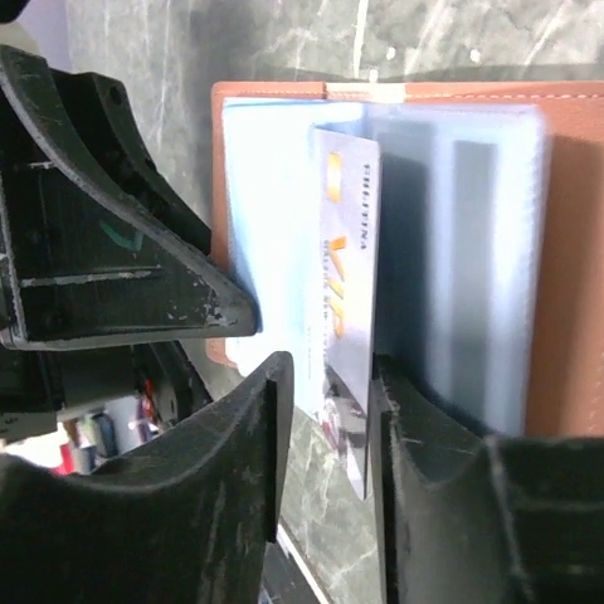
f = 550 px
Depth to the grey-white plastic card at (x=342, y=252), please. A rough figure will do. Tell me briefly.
I'd estimate 12 cm.
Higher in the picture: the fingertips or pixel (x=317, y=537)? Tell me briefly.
In the picture, the fingertips appear higher than pixel (x=317, y=537).
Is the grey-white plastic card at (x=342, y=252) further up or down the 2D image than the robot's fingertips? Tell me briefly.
In the 2D image, the grey-white plastic card at (x=342, y=252) appears further up.
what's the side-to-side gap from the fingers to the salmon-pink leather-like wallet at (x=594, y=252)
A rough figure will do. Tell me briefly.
Just about 5 cm right.
